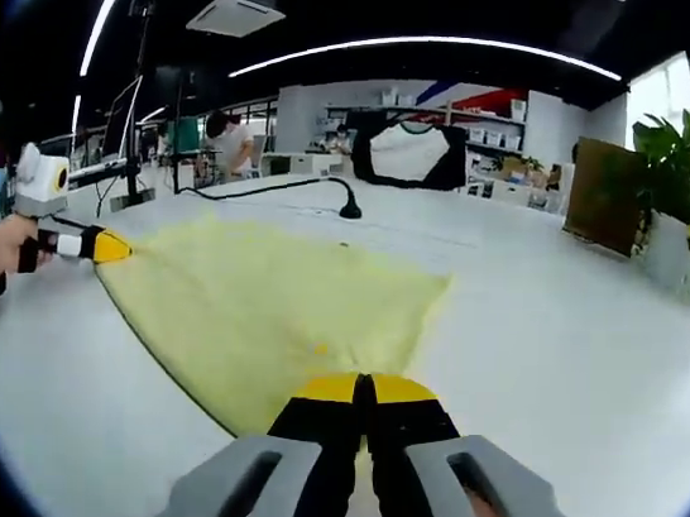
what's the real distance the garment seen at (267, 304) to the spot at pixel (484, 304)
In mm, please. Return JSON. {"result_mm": 174}
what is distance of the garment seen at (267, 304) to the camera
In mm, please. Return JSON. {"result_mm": 183}
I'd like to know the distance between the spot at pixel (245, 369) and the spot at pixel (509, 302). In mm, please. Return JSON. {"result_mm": 215}
